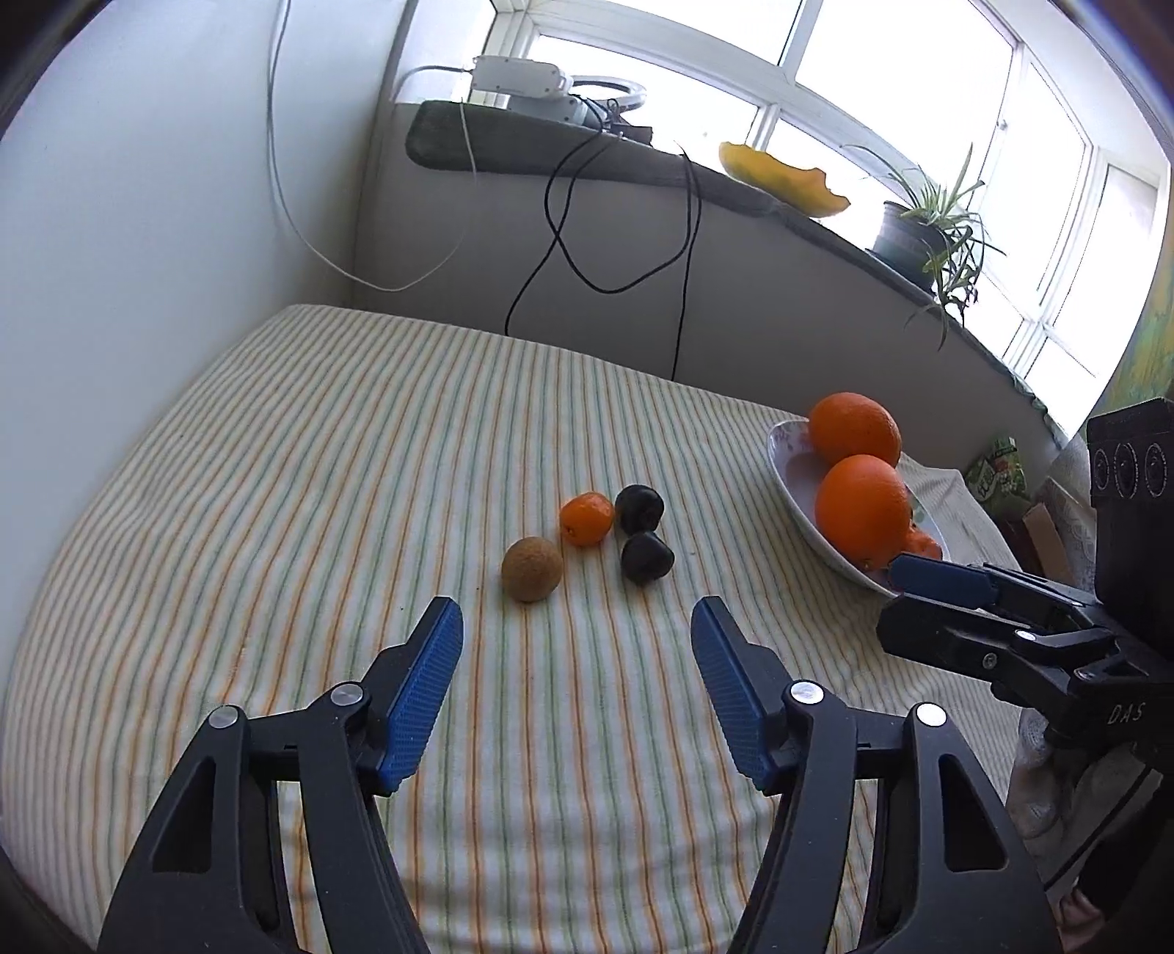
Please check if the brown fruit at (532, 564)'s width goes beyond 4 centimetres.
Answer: no
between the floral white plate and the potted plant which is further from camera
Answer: the potted plant
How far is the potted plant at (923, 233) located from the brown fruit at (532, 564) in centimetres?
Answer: 67.6 centimetres
